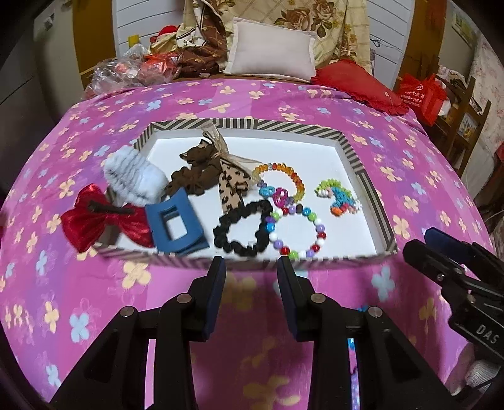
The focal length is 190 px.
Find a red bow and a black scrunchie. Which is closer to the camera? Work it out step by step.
Red bow: at (93, 209), depth ≈ 14.7 cm
Black scrunchie: at (263, 205), depth ≈ 20.6 cm
Compare the depths: 14.7 < 20.6
Closer to the camera: red bow
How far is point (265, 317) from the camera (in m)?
0.16
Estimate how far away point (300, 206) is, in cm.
22.0
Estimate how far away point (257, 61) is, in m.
0.64
